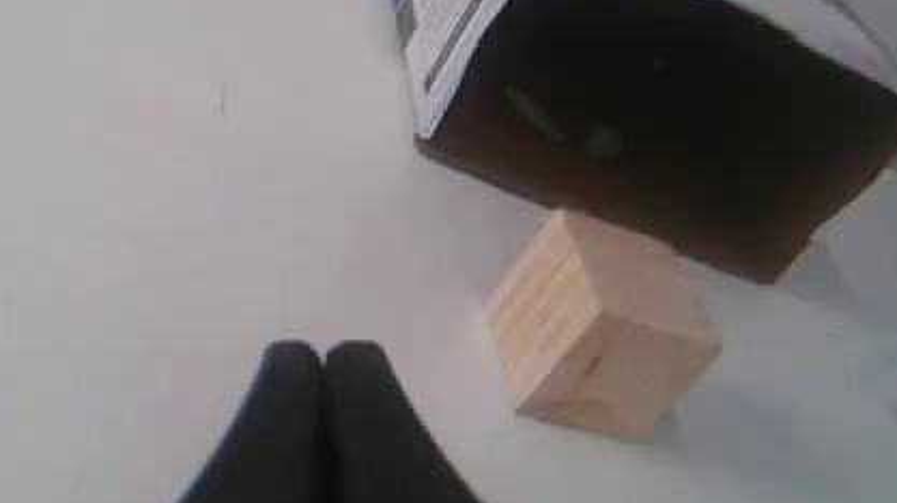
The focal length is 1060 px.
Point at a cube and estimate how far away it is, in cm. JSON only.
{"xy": [603, 325], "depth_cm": 38.7}
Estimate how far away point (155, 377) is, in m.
0.34
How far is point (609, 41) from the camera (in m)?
0.49
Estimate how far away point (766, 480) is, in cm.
45.5
